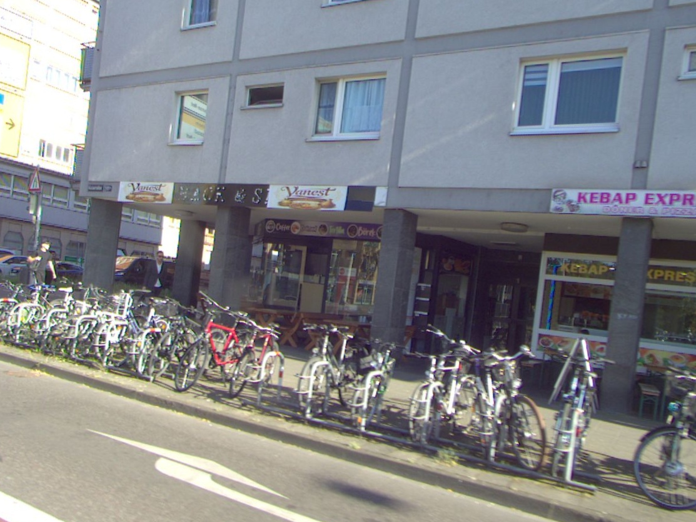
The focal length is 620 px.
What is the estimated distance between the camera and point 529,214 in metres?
11.2

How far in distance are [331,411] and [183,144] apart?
9.55 metres

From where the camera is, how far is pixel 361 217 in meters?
14.5

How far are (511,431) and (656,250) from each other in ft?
25.4

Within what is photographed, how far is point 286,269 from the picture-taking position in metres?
16.9

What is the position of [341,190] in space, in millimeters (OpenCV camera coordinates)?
(-140, -1378, 12897)

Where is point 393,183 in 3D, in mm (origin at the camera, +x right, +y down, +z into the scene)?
(877, -1468, 12396)

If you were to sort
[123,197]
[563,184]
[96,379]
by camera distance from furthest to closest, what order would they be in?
[123,197] > [563,184] > [96,379]

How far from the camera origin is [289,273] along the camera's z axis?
1696cm

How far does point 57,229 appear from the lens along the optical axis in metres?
49.1

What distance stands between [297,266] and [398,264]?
8278mm

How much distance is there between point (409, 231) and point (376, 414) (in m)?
6.19

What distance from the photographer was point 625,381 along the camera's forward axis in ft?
33.3

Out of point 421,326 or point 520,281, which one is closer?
point 421,326

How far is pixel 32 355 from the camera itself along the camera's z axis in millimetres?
9021

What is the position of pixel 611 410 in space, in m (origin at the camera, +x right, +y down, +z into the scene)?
(4.29, 2.35, 10.17)

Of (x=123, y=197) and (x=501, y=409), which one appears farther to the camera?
(x=123, y=197)

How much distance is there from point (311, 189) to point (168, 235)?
49426 mm

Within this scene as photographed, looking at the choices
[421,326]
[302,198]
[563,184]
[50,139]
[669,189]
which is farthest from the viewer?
[50,139]

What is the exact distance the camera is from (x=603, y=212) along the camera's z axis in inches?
407

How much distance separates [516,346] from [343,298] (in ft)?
26.2

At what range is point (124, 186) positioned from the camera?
1615 cm

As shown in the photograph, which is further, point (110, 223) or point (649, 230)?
point (110, 223)
